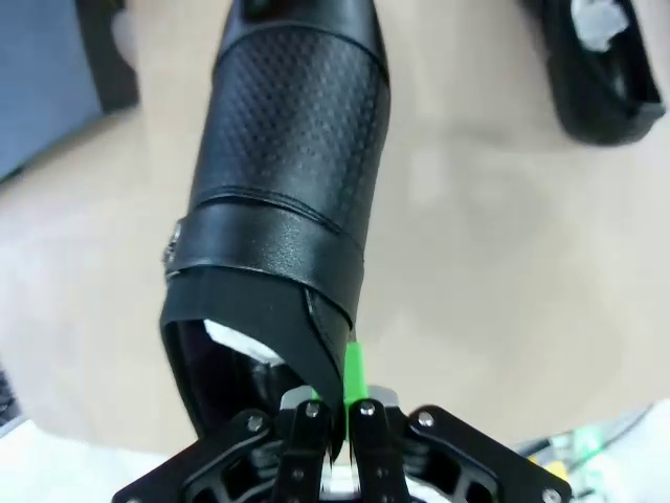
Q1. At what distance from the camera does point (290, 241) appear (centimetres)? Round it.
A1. 11 cm.

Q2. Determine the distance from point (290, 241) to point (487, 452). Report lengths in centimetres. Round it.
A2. 8 cm.

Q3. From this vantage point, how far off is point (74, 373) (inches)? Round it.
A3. 16 in.

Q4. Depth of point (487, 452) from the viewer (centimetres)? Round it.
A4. 8 cm.

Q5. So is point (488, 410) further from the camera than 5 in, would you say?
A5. Yes.

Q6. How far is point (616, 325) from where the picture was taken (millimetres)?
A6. 283 mm.

